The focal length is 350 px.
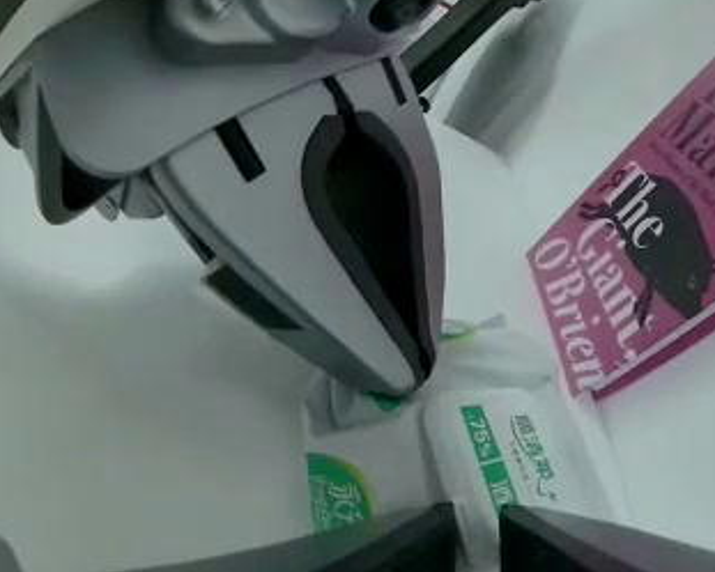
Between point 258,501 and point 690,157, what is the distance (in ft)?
1.070

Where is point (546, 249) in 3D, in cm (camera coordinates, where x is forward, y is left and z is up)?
(28.7, -16.8, 3.9)

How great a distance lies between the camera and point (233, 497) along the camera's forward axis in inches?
5.78

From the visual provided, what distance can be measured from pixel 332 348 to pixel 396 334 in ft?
0.075

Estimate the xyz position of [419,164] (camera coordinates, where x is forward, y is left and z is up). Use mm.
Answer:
(122, -20, 43)

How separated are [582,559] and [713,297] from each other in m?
0.168

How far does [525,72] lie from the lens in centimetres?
53.6

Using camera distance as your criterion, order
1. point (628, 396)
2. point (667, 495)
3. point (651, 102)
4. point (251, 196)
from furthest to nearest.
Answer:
1. point (651, 102)
2. point (628, 396)
3. point (667, 495)
4. point (251, 196)

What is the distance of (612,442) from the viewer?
179 millimetres

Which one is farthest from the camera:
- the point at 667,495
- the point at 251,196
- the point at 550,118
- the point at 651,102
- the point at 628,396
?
the point at 550,118

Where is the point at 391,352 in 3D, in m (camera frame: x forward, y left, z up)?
(0.111, -0.010, -0.021)

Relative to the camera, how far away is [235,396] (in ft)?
0.597

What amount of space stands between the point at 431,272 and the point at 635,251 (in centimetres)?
16.8

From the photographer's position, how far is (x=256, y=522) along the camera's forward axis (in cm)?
14.1

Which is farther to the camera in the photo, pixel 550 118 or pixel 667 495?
pixel 550 118

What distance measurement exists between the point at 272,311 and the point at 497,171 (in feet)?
1.446

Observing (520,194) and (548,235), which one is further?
(520,194)

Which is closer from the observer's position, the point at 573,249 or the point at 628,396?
the point at 628,396

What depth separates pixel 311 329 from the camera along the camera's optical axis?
0.311ft

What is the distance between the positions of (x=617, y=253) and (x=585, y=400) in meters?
0.113

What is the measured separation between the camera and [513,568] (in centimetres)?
7.7

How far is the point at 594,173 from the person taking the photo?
11.46 inches

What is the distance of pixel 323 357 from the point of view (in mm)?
108
